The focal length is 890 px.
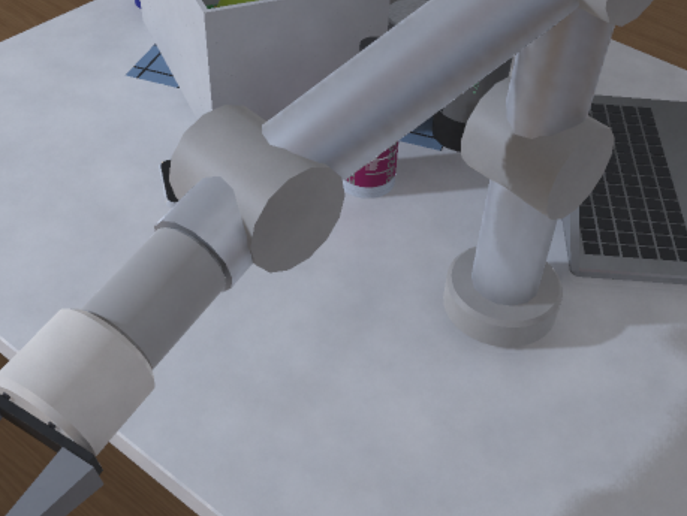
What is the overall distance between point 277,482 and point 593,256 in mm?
389

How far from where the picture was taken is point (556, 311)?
79.5cm

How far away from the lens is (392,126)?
586 millimetres

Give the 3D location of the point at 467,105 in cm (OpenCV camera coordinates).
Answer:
(13.4, -16.4, 96.0)

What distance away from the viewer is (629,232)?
900 mm

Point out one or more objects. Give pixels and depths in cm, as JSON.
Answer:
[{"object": "laptop", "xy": [669, 202], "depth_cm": 93.5}]

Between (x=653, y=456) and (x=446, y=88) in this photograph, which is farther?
(x=653, y=456)

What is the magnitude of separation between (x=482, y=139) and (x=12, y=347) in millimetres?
439

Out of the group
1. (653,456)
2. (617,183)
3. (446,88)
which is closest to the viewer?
(446,88)

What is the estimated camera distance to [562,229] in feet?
3.011

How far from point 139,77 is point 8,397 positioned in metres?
0.656

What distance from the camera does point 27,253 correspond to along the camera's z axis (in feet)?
2.844

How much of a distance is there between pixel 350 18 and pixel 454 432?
1.486 ft

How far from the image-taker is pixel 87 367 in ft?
1.631

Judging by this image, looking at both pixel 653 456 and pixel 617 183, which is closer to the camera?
pixel 653 456

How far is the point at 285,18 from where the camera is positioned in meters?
0.907

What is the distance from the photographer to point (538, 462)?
2.346 feet

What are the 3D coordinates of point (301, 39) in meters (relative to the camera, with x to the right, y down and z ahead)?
(-0.043, -0.226, 0.931)
